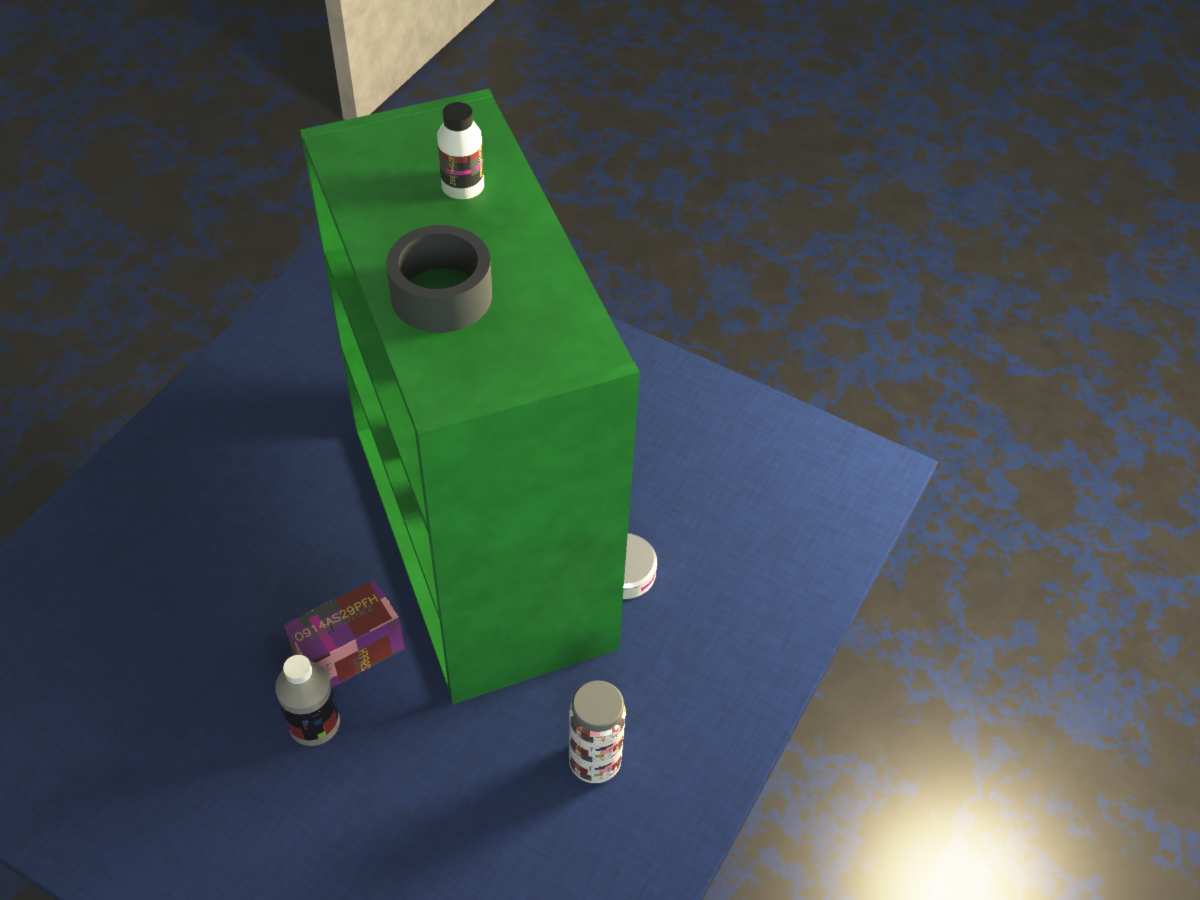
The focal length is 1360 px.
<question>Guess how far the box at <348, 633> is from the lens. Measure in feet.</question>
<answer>It's 5.3 feet away.</answer>
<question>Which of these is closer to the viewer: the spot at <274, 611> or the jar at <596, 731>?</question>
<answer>The jar at <596, 731>, it seems.</answer>
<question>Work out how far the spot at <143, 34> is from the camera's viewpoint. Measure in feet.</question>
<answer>That's 11.6 feet.</answer>
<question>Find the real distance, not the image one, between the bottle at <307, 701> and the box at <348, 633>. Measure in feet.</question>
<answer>About 0.4 feet apart.</answer>
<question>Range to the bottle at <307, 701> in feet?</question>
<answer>I'd say 5.1 feet.</answer>
